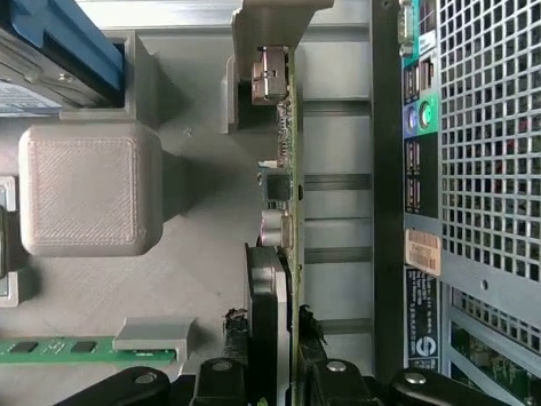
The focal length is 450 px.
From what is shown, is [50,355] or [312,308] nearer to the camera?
[50,355]

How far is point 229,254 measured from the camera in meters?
0.24

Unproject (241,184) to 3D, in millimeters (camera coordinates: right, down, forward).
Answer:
(-15, -10, 240)

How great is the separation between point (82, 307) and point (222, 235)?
0.08 m

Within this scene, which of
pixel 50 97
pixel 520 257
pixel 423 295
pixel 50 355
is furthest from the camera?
pixel 423 295

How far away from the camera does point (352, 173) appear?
0.25 metres

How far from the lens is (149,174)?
0.10 meters

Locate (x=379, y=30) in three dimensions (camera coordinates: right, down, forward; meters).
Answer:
(0.055, -0.087, 0.227)

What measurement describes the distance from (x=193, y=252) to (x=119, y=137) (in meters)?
0.15

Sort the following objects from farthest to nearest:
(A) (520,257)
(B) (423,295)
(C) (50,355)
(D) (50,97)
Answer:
(B) (423,295) > (C) (50,355) > (D) (50,97) > (A) (520,257)

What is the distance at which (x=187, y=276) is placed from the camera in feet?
0.79

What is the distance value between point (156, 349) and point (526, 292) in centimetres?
16.1

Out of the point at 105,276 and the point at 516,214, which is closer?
the point at 516,214

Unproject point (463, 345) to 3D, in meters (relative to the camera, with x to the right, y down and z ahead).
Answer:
(0.091, 0.068, 0.217)

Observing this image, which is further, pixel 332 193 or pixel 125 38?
pixel 332 193

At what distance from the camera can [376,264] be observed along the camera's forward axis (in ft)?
0.78

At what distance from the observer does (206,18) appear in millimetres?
238

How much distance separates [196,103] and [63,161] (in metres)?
0.15

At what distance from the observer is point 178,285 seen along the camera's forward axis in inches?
9.43

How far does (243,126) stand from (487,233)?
12.1 centimetres

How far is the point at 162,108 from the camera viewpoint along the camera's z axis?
0.24 m

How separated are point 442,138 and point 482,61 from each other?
0.130 ft

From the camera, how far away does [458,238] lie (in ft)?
0.59
